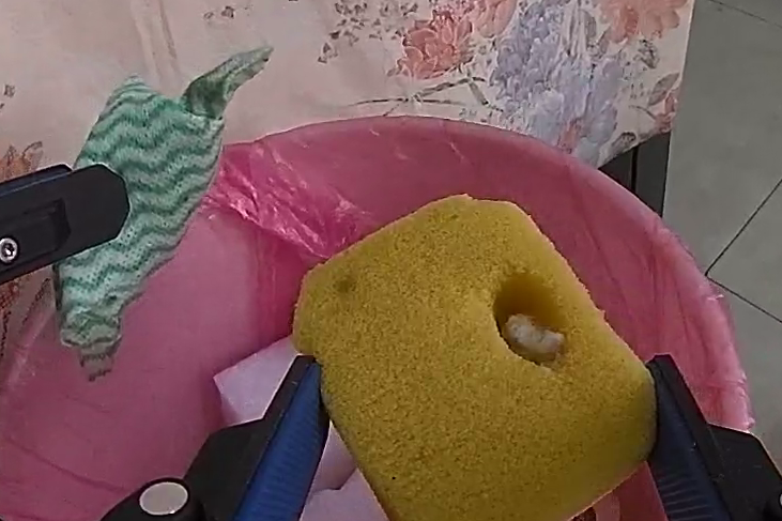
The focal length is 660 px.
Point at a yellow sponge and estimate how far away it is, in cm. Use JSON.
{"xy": [478, 442], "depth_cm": 10.3}
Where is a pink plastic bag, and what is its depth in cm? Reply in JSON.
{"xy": [75, 442], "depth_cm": 20.1}
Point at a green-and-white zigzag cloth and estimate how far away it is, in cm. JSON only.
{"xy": [164, 143], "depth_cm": 14.8}
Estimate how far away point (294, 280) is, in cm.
29.1
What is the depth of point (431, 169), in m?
0.253
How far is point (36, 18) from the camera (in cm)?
21.9
